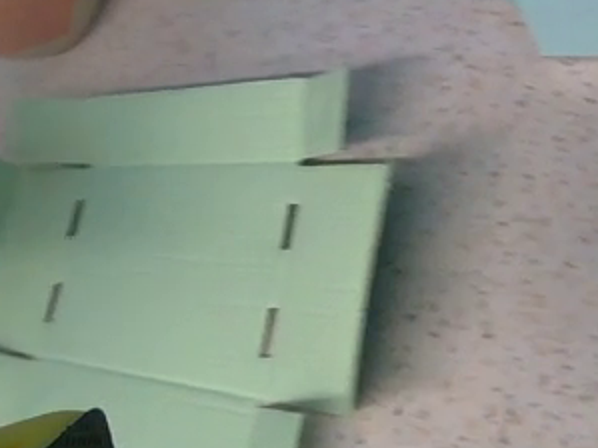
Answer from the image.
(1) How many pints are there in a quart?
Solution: Two pints
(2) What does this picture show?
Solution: An unfolded pale green cardboard box with slots and flaps lies on a speckled floor, with parts of a few other objects at the edges of the view.
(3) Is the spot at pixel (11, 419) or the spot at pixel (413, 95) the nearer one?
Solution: the spot at pixel (413, 95)
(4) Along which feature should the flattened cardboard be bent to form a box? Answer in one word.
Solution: Creases
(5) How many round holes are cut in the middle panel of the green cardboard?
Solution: The visible cutouts in that panel are narrow slots, not round holes.
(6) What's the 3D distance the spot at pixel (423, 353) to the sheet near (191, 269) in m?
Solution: approx. 0.131 m
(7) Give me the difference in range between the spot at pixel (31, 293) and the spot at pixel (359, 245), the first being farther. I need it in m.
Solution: approx. 0.119 m
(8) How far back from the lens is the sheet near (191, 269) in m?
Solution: approx. 0.376 m
